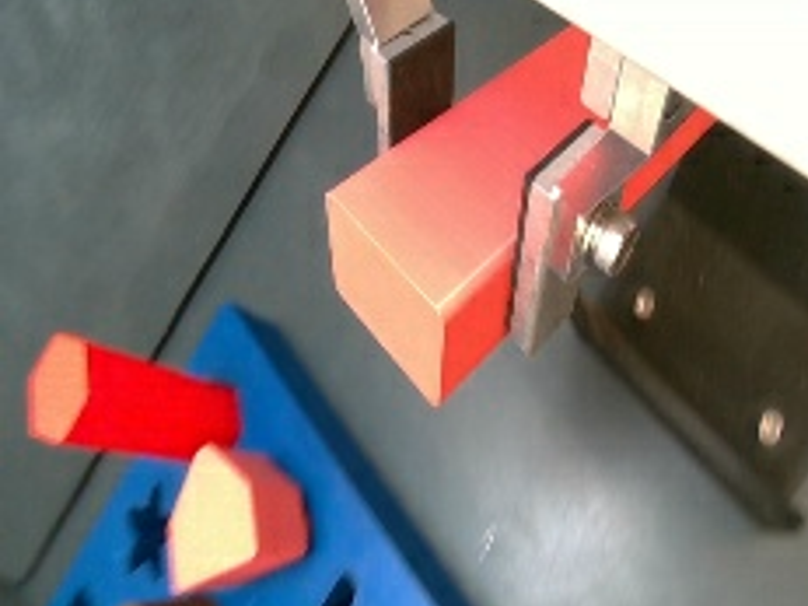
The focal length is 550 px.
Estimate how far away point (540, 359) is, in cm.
32.3
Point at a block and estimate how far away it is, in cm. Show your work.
Location: (239, 516)
Edge pixels: (173, 520), (306, 520)
Size in the image = 306 - 173 = 133 px
True size ~ 6.6 cm
Depth = focal length * true size / size in the image = 550 * 6.6 / 133 = 27.3 cm
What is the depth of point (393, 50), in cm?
13.2
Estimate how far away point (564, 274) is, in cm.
11.6
